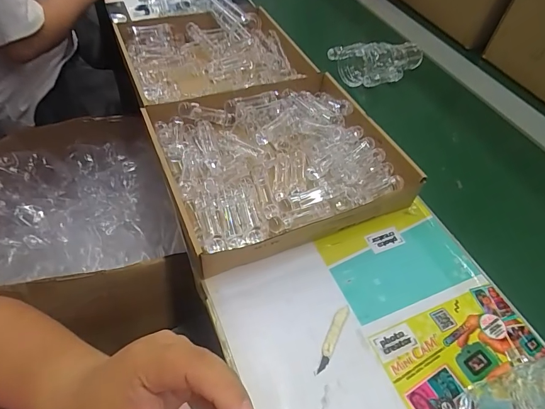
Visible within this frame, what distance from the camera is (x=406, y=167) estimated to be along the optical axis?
0.506 m

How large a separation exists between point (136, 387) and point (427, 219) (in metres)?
0.434

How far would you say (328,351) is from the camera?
388mm

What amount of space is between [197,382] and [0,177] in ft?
2.344

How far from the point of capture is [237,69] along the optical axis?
66.4cm

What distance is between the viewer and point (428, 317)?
419 mm

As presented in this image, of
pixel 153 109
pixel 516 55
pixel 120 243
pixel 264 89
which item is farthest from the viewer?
pixel 516 55

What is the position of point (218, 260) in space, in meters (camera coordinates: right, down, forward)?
(-0.060, 0.062, 0.403)

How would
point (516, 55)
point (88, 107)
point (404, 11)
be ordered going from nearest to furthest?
point (516, 55), point (88, 107), point (404, 11)

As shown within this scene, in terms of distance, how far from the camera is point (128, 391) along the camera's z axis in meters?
0.192

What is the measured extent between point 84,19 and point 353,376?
0.940 meters

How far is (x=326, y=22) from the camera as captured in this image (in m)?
0.981

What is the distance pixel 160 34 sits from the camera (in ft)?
2.221

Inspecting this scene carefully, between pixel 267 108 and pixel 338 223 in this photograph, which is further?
pixel 267 108

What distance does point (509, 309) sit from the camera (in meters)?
0.431

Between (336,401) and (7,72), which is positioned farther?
(7,72)

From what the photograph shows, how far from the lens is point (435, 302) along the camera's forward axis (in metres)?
0.433

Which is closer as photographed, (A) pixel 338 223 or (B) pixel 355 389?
(B) pixel 355 389

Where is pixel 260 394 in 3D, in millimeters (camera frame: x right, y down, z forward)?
(-12, 185, 356)

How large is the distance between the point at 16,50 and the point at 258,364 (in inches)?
26.63

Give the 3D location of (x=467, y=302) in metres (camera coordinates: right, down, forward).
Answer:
(0.231, 0.116, 0.434)

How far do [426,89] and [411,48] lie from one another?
0.341 feet

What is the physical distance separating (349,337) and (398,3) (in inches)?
37.08
